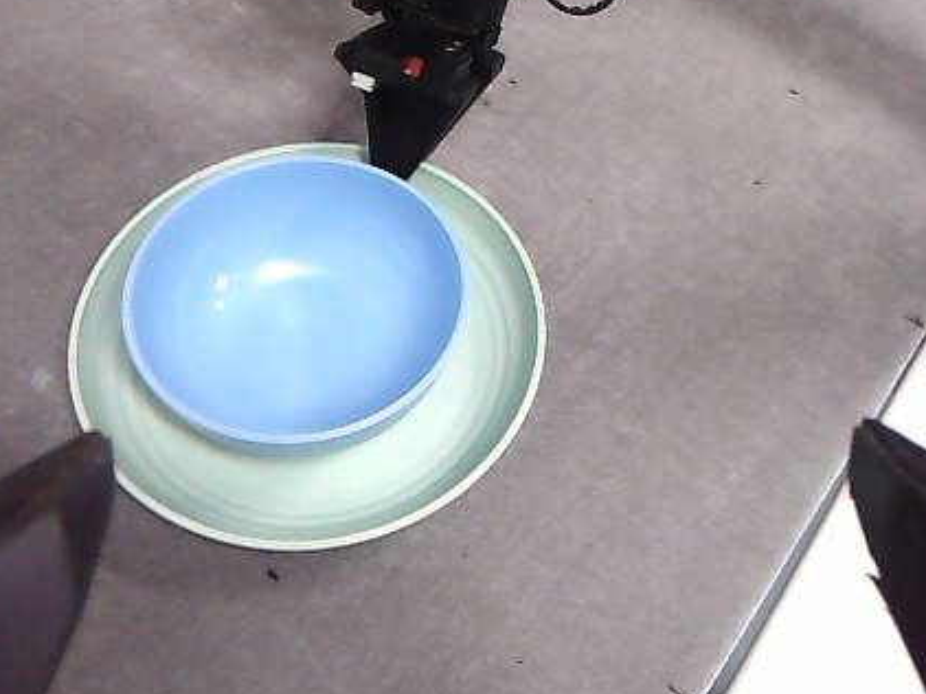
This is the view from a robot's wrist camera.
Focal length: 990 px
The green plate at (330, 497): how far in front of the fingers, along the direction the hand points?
Approximately 8.5in.
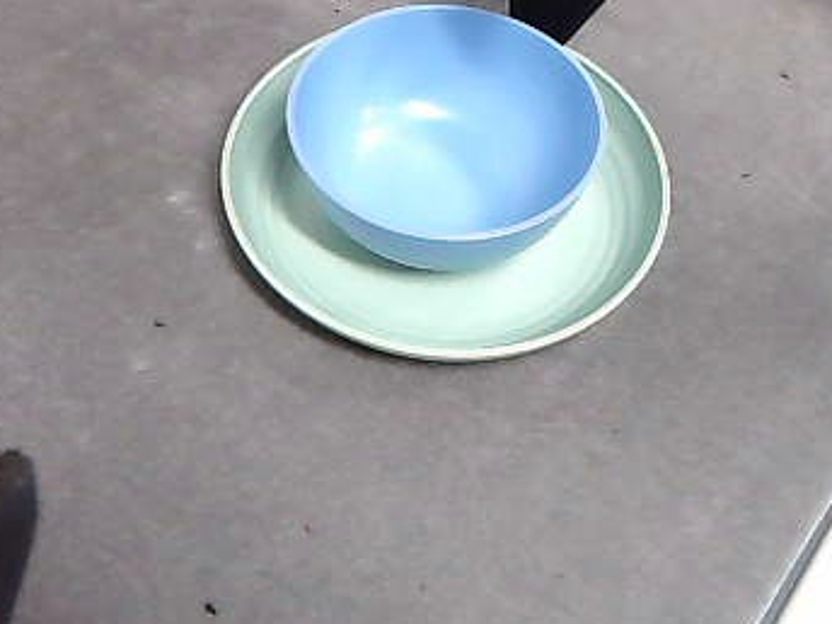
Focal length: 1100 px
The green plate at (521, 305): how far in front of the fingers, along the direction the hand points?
Approximately 12.7in.
